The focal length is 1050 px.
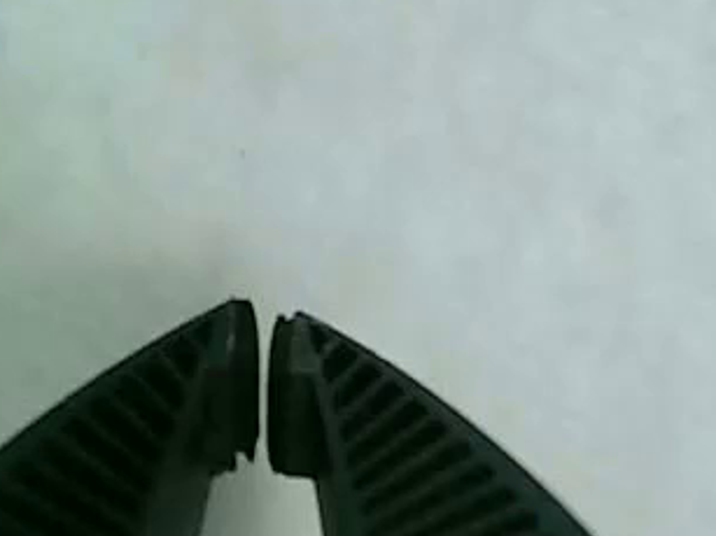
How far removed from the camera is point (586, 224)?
5.99 inches

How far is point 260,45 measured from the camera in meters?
0.153

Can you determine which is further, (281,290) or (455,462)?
(281,290)

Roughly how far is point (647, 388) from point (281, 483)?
0.053 metres

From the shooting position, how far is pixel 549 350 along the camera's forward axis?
0.151 metres

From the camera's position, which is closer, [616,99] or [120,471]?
[120,471]

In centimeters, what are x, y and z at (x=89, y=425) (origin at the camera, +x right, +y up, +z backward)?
(-2.8, -1.6, -10.9)

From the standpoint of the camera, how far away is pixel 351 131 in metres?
0.152

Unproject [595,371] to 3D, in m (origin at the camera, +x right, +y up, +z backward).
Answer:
(0.034, -0.015, -0.151)

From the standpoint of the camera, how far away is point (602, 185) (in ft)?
0.501

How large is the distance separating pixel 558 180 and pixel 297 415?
0.057 m

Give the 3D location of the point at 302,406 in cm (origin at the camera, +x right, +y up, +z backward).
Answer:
(-0.6, -1.6, -11.9)

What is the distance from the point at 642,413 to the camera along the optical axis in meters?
0.151

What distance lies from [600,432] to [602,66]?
53mm

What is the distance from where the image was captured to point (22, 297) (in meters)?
0.151

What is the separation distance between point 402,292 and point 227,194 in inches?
1.14

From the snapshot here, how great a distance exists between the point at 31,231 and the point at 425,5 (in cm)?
6.7

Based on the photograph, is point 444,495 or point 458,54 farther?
point 458,54

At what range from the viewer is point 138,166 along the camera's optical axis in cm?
15.2

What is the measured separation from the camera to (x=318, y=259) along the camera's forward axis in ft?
0.496
